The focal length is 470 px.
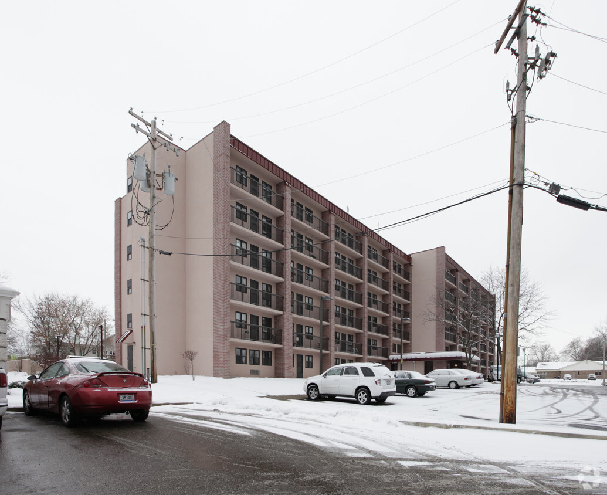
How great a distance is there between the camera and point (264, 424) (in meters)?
10.6

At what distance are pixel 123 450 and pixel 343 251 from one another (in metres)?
41.4

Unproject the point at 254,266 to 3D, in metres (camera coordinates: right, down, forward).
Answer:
(-3.55, 1.38, 33.78)

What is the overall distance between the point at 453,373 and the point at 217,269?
1910 centimetres

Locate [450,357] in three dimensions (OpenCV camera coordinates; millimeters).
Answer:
(15952, 11964, 50938)

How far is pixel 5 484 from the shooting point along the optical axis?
5258 millimetres

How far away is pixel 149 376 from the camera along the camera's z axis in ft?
78.5

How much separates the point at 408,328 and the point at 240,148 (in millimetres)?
37848

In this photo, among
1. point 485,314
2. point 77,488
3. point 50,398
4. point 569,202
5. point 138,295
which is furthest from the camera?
point 485,314

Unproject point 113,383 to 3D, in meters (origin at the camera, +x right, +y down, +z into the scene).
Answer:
(-3.77, 2.70, 9.30)

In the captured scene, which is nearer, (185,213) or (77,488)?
(77,488)

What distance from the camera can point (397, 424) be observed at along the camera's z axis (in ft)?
36.0

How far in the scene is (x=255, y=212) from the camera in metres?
35.2

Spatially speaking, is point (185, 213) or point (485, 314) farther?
point (485, 314)

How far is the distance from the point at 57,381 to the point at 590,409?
20.2 meters

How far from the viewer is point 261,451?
735 cm

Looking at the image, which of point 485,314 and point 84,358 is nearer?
point 84,358

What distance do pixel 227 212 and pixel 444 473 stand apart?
2552 centimetres

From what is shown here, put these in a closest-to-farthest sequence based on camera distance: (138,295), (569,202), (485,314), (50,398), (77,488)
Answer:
1. (77,488)
2. (50,398)
3. (569,202)
4. (138,295)
5. (485,314)

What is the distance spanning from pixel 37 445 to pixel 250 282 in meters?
26.3

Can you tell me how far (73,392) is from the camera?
29.7 ft

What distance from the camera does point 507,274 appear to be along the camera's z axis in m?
12.5

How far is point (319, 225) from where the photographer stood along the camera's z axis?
43.6m
